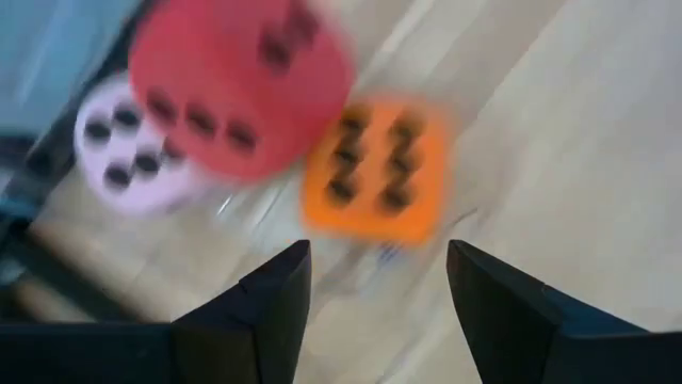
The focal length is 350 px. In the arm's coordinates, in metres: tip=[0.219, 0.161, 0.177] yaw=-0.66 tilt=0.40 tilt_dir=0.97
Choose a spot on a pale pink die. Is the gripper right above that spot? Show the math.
Pale pink die: pixel (143, 176)
Going straight down, the gripper lands at: (365, 235)
Error right in the picture ≈ -0.138 m
Error up in the picture ≈ 0.036 m
Picture right, in the arm's axes = (cos(yaw), sin(yaw)) = (cos(-0.66), sin(-0.66)) = (0.790, -0.613)
Picture up, in the arm's axes = (-sin(yaw), cos(yaw)) = (0.613, 0.790)
Move = error right · picture right + error up · picture up = -0.138 · (0.790, -0.613) + 0.036 · (0.613, 0.790) = (-0.087, 0.113) m
Goal = tip + move = (0.219, 0.161) + (-0.087, 0.113) = (0.132, 0.274) m
Distance to move = √((-0.087)² + 0.113²) = 0.143 m
Lined up (within 0.02 m)? 0.143 ≥ 0.02, so no
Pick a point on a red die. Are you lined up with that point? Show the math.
Red die: pixel (242, 67)
Going straight down, the gripper lands at: (365, 235)
Error right in the picture ≈ -0.059 m
Error up in the picture ≈ 0.081 m
Picture right, in the arm's axes = (cos(yaw), sin(yaw)) = (cos(-0.66), sin(-0.66)) = (0.790, -0.613)
Picture up, in the arm's axes = (-sin(yaw), cos(yaw)) = (0.613, 0.790)
Move = error right · picture right + error up · picture up = -0.059 · (0.790, -0.613) + 0.081 · (0.613, 0.790) = (0.003, 0.100) m
Goal = tip + move = (0.219, 0.161) + (0.003, 0.100) = (0.222, 0.261) m
Distance to move = √(0.003² + 0.100²) = 0.100 m
Lined up (within 0.02 m)? 0.100 ≥ 0.02, so no
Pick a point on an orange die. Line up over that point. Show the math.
Orange die: pixel (375, 170)
Going straight down, the gripper lands at: (365, 235)
Error right in the picture ≈ 0.006 m
Error up in the picture ≈ 0.038 m
Picture right, in the arm's axes = (cos(yaw), sin(yaw)) = (cos(-0.66), sin(-0.66)) = (0.790, -0.613)
Picture up, in the arm's axes = (-sin(yaw), cos(yaw)) = (0.613, 0.790)
Move = error right · picture right + error up · picture up = 0.006 · (0.790, -0.613) + 0.038 · (0.613, 0.790) = (0.028, 0.026) m
Goal = tip + move = (0.219, 0.161) + (0.028, 0.026) = (0.247, 0.187) m
Distance to move = √(0.028² + 0.026²) = 0.038 m
Already lined up (within 0.02 m)? 0.038 ≥ 0.02, so no
